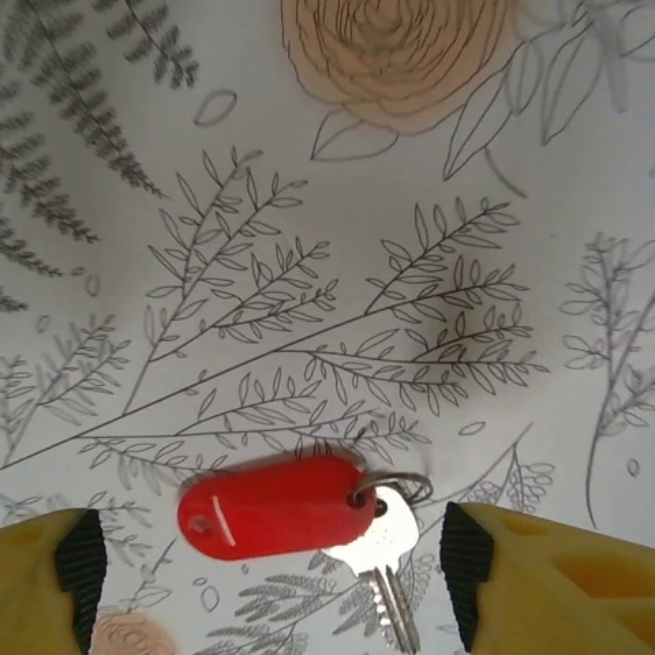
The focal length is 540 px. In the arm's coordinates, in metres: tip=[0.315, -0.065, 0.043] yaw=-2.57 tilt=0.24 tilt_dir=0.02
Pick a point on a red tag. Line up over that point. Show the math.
Red tag: pixel (291, 505)
Spot straight below the gripper: (297, 441)
Gap right in the image ≈ 0.000 m
Gap up in the image ≈ -0.014 m
Image right, in the arm's axes = (cos(yaw), sin(yaw)) = (cos(-2.57), sin(-2.57)) = (-0.841, -0.541)
Image up, in the arm's axes = (-sin(yaw), cos(yaw)) = (0.541, -0.841)
Move = gap right × image right + gap up × image up = 0.000 × (-0.841, -0.541) + (-0.014) × (0.541, -0.841) = (-0.008, 0.012) m
Target = tip + move = (0.315, -0.065) + (-0.008, 0.012) = (0.307, -0.053) m
Distance to move = √((-0.008)² + 0.012²) = 0.014 m
Lined up already (within 0.02 m)? 0.014 < 0.02, so yes
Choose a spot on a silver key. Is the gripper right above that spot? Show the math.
Silver key: pixel (373, 556)
Spot straight below the gripper: (297, 441)
Gap right in the image ≈ 0.018 m
Gap up in the image ≈ -0.031 m
Image right, in the arm's axes = (cos(yaw), sin(yaw)) = (cos(-2.57), sin(-2.57)) = (-0.841, -0.541)
Image up, in the arm's axes = (-sin(yaw), cos(yaw)) = (0.541, -0.841)
Move = gap right × image right + gap up × image up = 0.018 × (-0.841, -0.541) + (-0.031) × (0.541, -0.841) = (-0.032, 0.016) m
Target = tip + move = (0.315, -0.065) + (-0.032, 0.016) = (0.283, -0.049) m
Distance to move = √((-0.032)² + 0.016²) = 0.036 m
Lined up (within 0.02 m)? 0.036 ≥ 0.02, so no
